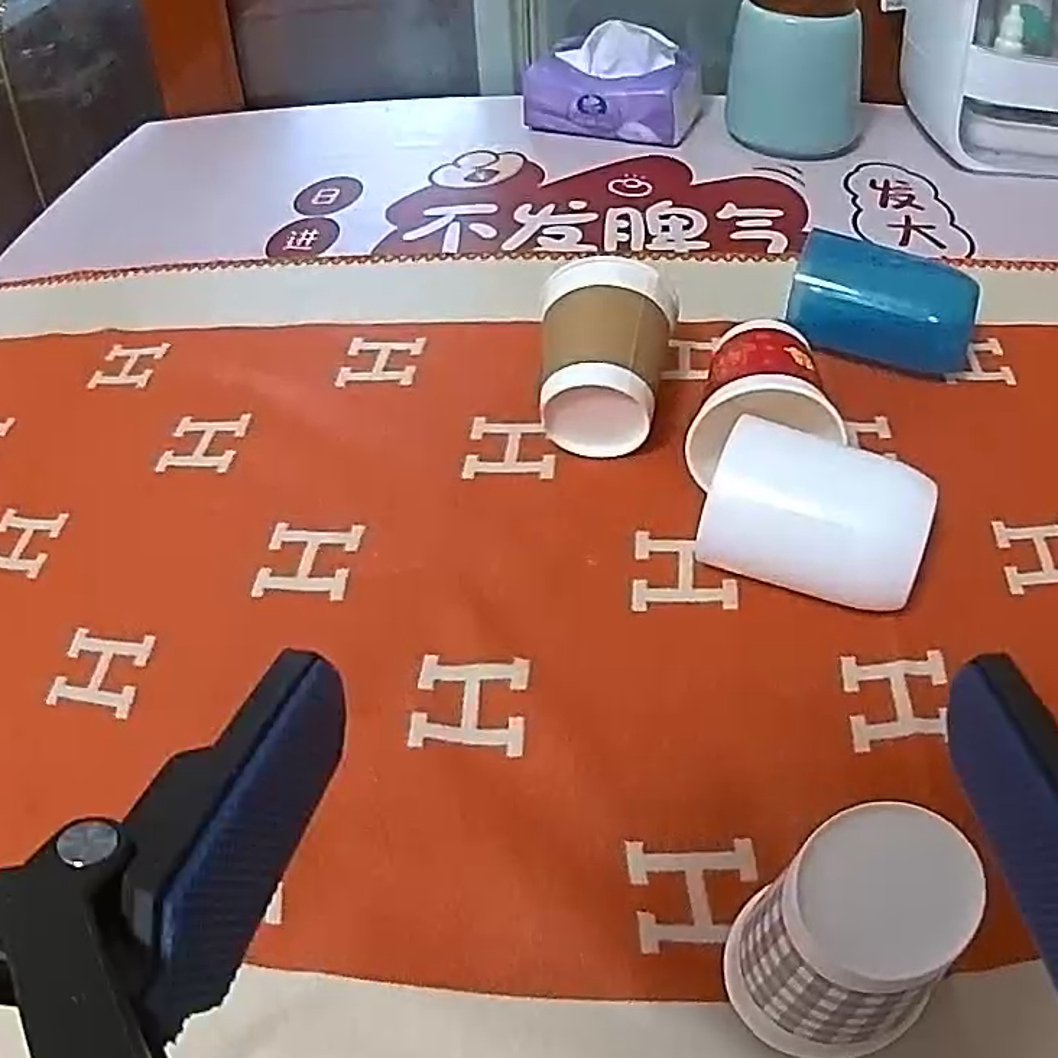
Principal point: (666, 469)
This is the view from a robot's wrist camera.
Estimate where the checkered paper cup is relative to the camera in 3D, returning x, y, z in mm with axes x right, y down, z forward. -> 53, 135, 197
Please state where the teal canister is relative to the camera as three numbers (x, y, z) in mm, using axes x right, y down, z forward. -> 113, -272, 664
